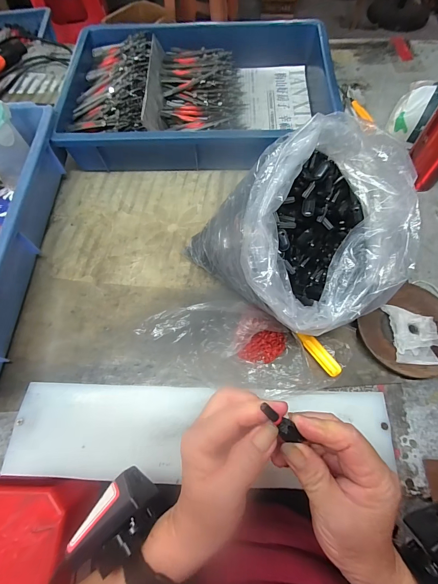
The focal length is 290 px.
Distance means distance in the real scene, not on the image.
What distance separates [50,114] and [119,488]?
48.2 centimetres

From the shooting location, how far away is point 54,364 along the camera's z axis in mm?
354

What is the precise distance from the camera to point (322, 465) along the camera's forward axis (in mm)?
197

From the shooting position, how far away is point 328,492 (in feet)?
0.63

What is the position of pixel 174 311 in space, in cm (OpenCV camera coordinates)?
(-4.7, 2.1, 30.8)

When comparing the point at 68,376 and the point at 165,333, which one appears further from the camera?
the point at 68,376

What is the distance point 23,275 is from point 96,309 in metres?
0.10

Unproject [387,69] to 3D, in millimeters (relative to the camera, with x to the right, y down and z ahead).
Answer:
(337, -445, 578)

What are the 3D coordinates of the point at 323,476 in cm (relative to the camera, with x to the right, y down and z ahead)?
(7.0, 12.5, 19.6)

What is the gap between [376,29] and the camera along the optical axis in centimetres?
172.5

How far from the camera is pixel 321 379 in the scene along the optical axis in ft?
1.07

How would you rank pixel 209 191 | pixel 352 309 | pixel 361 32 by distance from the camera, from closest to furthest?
1. pixel 352 309
2. pixel 209 191
3. pixel 361 32

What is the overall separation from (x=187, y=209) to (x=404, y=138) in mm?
374

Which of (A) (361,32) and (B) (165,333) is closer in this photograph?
(B) (165,333)

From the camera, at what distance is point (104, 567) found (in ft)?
0.69

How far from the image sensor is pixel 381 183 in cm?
28.7

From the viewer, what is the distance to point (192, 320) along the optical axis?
0.32 metres

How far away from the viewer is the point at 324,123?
26.5 centimetres

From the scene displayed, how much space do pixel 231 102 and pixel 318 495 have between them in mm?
521

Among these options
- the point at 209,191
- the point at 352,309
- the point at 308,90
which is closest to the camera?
the point at 352,309

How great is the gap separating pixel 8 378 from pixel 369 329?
439 millimetres

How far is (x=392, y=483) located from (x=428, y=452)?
0.551 feet

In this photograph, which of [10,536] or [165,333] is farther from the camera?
[10,536]
